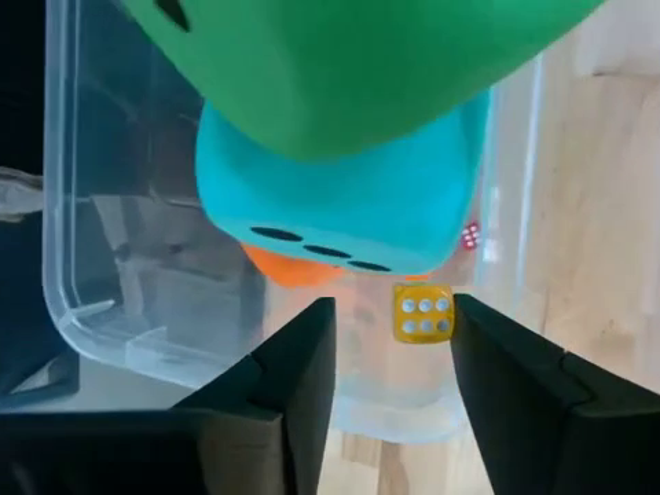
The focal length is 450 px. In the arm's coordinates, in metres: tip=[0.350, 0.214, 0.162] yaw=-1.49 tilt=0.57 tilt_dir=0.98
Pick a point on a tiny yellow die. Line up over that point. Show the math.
Tiny yellow die: at (424, 300)
Where the gripper would land: (401, 321)
Offset right in the image ≈ 0.005 m
Offset up in the image ≈ 0.006 m
Image right, in the arm's axes = (cos(yaw), sin(yaw)) = (cos(-1.49), sin(-1.49)) = (0.081, -0.997)
Image up, in the arm's axes = (-sin(yaw), cos(yaw)) = (0.997, 0.081)
Move = offset right × image right + offset up × image up = 0.005 × (0.081, -0.997) + 0.006 × (0.997, 0.081) = (0.006, -0.004) m
Target = tip + move = (0.350, 0.214) + (0.006, -0.004) = (0.356, 0.210) m
Distance to move = √(0.006² + (-0.004)²) = 0.007 m
Lined up to begin with (within 0.02 m)? 0.007 < 0.02, so yes
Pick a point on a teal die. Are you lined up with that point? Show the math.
Teal die: at (363, 212)
Where the gripper would land: (401, 321)
Offset right in the image ≈ -0.014 m
Offset up in the image ≈ 0.027 m
Image right, in the arm's axes = (cos(yaw), sin(yaw)) = (cos(-1.49), sin(-1.49)) = (0.081, -0.997)
Image up, in the arm's axes = (-sin(yaw), cos(yaw)) = (0.997, 0.081)
Move = offset right × image right + offset up × image up = -0.014 × (0.081, -0.997) + 0.027 × (0.997, 0.081) = (0.026, 0.016) m
Target = tip + move = (0.350, 0.214) + (0.026, 0.016) = (0.376, 0.230) m
Distance to move = √(0.026² + 0.016²) = 0.031 m
Lined up (within 0.02 m)? 0.031 ≥ 0.02, so no
